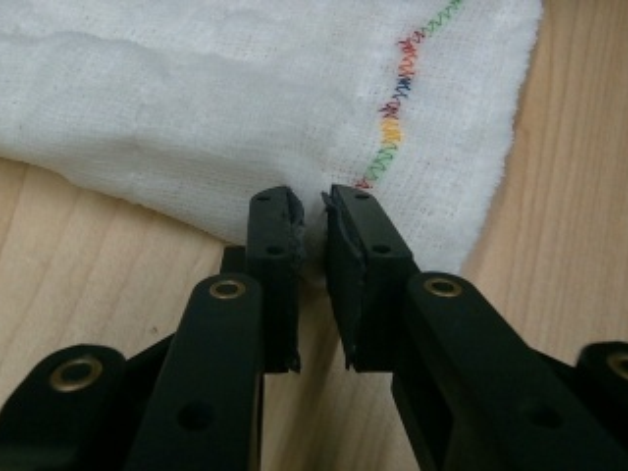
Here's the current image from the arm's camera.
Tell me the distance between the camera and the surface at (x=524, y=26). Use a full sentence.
The image puts the surface at (x=524, y=26) at a depth of 136 mm.
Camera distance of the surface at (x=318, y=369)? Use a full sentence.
The estimated depth of the surface at (x=318, y=369) from the camera is 103 mm.
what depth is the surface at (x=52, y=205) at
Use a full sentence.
The camera sees the surface at (x=52, y=205) at a depth of 112 mm.
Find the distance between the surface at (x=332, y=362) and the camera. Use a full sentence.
The distance between the lens and the surface at (x=332, y=362) is 104 mm.
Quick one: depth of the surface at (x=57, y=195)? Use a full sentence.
The surface at (x=57, y=195) sits 113 mm from the camera.
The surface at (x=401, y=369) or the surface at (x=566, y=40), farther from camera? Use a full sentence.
When the surface at (x=401, y=369) and the surface at (x=566, y=40) are compared by camera distance, the farther is the surface at (x=566, y=40).
